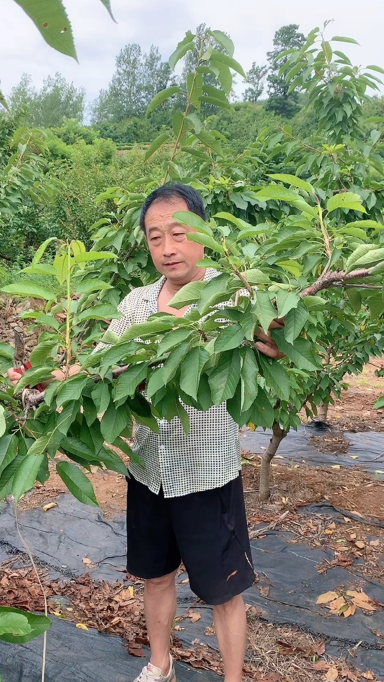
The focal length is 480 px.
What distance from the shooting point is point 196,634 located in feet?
6.62

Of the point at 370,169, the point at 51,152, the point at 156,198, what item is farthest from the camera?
the point at 51,152

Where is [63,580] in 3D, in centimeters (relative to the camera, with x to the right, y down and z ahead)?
(-64, 119, 240)

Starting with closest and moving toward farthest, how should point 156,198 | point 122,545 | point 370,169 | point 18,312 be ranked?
point 156,198
point 122,545
point 370,169
point 18,312

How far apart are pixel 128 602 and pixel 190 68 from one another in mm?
2251

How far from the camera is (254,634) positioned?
2033mm

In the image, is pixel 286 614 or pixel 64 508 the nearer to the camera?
pixel 286 614

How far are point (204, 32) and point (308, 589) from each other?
93.0 inches

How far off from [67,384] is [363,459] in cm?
370

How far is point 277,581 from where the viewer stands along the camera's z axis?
94.1 inches

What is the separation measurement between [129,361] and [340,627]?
1.77 meters

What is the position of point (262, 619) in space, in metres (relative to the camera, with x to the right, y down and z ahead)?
(0.31, 1.23, 2.13)

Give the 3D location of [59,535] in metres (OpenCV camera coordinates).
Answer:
(-0.76, 1.12, 2.77)

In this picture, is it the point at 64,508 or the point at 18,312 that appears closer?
the point at 64,508

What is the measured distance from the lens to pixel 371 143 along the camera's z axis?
2.74m

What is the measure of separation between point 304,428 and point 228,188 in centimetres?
306

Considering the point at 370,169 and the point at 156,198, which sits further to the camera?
the point at 370,169

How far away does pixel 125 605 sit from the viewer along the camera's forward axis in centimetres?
220

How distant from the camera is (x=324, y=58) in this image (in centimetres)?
266

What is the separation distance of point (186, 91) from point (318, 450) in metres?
3.34

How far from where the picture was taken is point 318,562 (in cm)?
255

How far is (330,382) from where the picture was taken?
330 cm

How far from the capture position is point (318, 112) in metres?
2.93
